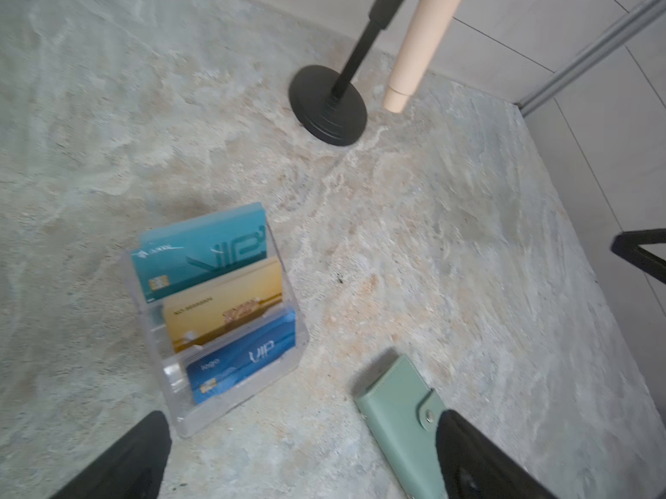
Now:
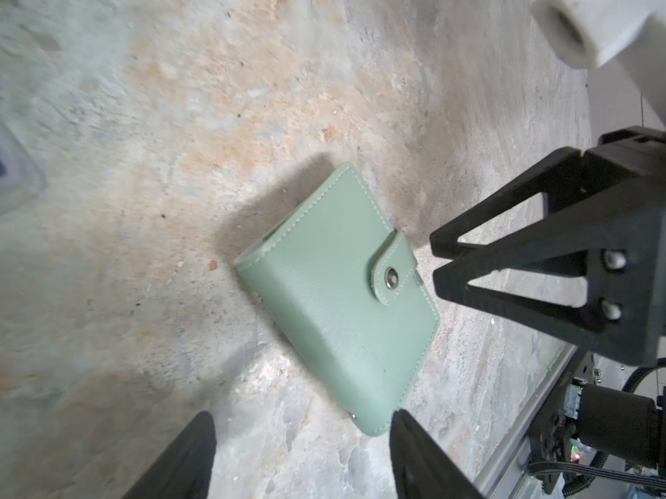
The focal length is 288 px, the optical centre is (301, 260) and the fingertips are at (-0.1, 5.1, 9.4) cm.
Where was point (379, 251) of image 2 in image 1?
[423, 400]
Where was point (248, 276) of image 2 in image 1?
[361, 406]
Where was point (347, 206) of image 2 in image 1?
[404, 376]
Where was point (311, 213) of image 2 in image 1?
[388, 378]
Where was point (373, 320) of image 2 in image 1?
[419, 437]
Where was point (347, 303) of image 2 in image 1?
[405, 426]
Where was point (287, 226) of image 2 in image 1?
[378, 384]
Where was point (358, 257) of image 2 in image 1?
[411, 402]
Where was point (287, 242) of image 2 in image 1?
[377, 392]
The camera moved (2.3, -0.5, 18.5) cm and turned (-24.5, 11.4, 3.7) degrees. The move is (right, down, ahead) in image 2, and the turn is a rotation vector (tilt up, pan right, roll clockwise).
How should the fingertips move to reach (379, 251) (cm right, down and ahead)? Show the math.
Same point in image 1: (423, 400)
Lens distortion: small, but non-square pixels can throw off triangulation
Depth ~ 14.1 cm
Right of the camera = (x - centre x) * depth / focal length = (379 - 301) * 14.1 / 288 = 3.8 cm
Down from the camera = (y - centre y) * depth / focal length = (251 - 260) * 14.1 / 288 = -0.4 cm
Offset = (right, down, depth) - fingertips = (3.8, -0.4, 14.1) - (-0.1, 5.1, 9.4) = (3.9, -5.5, 4.7) cm
Between the fingers? no
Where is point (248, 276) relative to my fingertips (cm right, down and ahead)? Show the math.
Same point in image 1: (361, 406)
Lens distortion: small
Corrected for the turn = (361, 406) rotated by (24.5, -11.4, -3.7) degrees = (303, 268)
Shift in x = 303 - 248 = 55 px
Pixels from centre = 303 - 301 = 2 px
Depth = (focal length * move right - pixels from centre * move ahead) / shift = (288 * 2.3 - 2 * 18.5) / 55 = (662.4 - 37) / 55 = 625.4 / 55 = 11.4 cm
Right of the camera = (x - centre x) * depth / focal length = (248 - 301) * 11.4 / 288 = -2.1 cm
Down from the camera = (y - centre y) * depth / focal length = (276 - 260) * 11.4 / 288 = 0.6 cm
Offset = (right, down, depth) - fingertips = (-2.1, 0.6, 11.4) - (-0.1, 5.1, 9.4) = (-2.0, -4.5, 2.0) cm
Between the fingers? no
